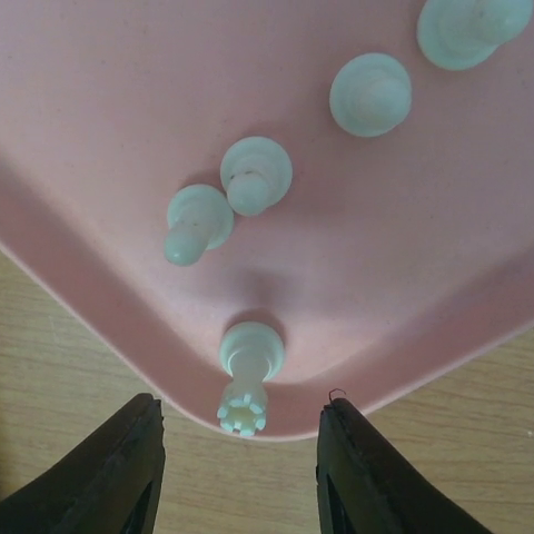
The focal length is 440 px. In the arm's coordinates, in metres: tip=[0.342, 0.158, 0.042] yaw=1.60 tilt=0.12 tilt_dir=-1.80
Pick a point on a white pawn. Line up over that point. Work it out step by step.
White pawn: pixel (460, 32)
Going straight down, the gripper lands at: (245, 414)
Offset right in the picture ≈ 0.034 m
Offset up in the picture ≈ 0.076 m
Picture right, in the arm's axes = (cos(yaw), sin(yaw)) = (cos(1.60), sin(1.60)) = (-0.029, 1.000)
Picture up, in the arm's axes = (-sin(yaw), cos(yaw)) = (-1.000, -0.029)
Move = offset right * picture right + offset up * picture up = 0.034 * (-0.029, 1.000) + 0.076 * (-1.000, -0.029) = (-0.077, 0.032) m
Target = tip + move = (0.342, 0.158) + (-0.077, 0.032) = (0.265, 0.190) m
Distance to move = sqrt((-0.077)^2 + 0.032^2) = 0.083 m
Lined up before the move (within 0.02 m)? 0.083 >= 0.02, so no
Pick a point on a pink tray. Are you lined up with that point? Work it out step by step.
Pink tray: pixel (421, 244)
Going straight down, the gripper lands at: (245, 414)
Offset right in the picture ≈ 0.038 m
Offset up in the picture ≈ 0.033 m
Picture right, in the arm's axes = (cos(yaw), sin(yaw)) = (cos(1.60), sin(1.60)) = (-0.029, 1.000)
Picture up, in the arm's axes = (-sin(yaw), cos(yaw)) = (-1.000, -0.029)
Move = offset right * picture right + offset up * picture up = 0.038 * (-0.029, 1.000) + 0.033 * (-1.000, -0.029) = (-0.034, 0.037) m
Target = tip + move = (0.342, 0.158) + (-0.034, 0.037) = (0.308, 0.195) m
Distance to move = sqrt((-0.034)^2 + 0.037^2) = 0.050 m
Lined up (within 0.02 m)? 0.050 >= 0.02, so no
